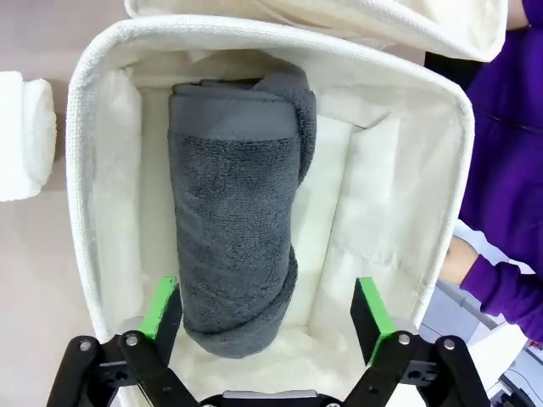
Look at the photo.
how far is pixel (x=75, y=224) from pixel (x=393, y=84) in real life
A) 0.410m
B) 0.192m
B
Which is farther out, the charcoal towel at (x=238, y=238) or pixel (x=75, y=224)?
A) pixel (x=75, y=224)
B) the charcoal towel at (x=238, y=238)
B
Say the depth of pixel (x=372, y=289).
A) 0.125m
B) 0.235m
A
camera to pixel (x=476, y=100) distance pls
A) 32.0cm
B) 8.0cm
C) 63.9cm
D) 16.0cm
A
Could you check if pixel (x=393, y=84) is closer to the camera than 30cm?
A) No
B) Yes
B
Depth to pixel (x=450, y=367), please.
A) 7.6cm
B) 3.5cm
A
